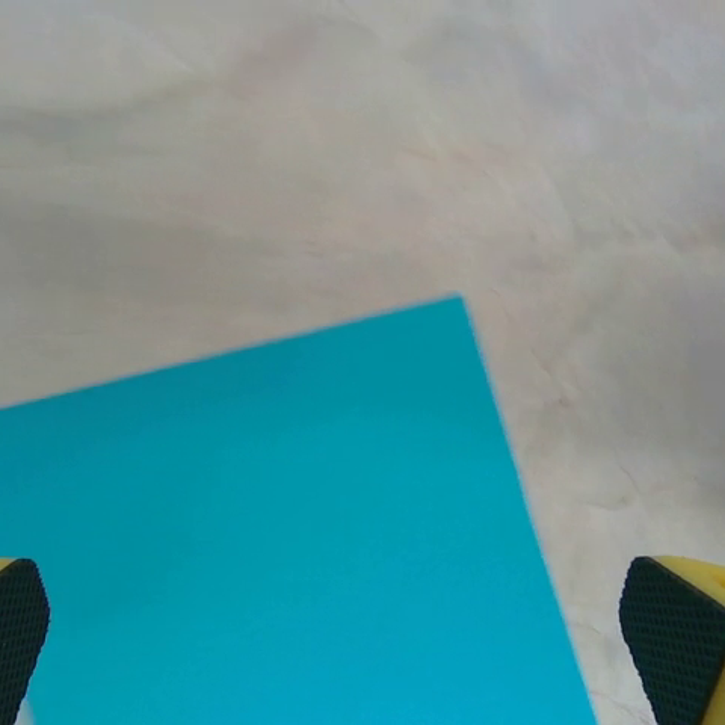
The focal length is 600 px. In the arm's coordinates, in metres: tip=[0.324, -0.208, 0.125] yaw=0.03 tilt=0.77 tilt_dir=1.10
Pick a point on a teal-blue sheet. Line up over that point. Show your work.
Teal-blue sheet: pixel (262, 515)
Going straight down, the gripper lands at: (187, 538)
Offset right in the picture ≈ 0.025 m
Offset up in the picture ≈ 0.007 m
Picture right, in the arm's axes = (cos(yaw), sin(yaw)) = (cos(0.03), sin(0.03)) = (1.000, 0.030)
Picture up, in the arm's axes = (-sin(yaw), cos(yaw)) = (-0.030, 1.000)
Move = offset right × picture right + offset up × picture up = 0.025 × (1.000, 0.030) + 0.007 × (-0.030, 1.000) = (0.025, 0.008) m
New position = tip + move = (0.324, -0.208) + (0.025, 0.008) = (0.349, -0.200) m
Length of the move = √(0.025² + 0.008²) = 0.026 m
Lined up to begin with (within 0.02 m)? 0.026 ≥ 0.02, so no
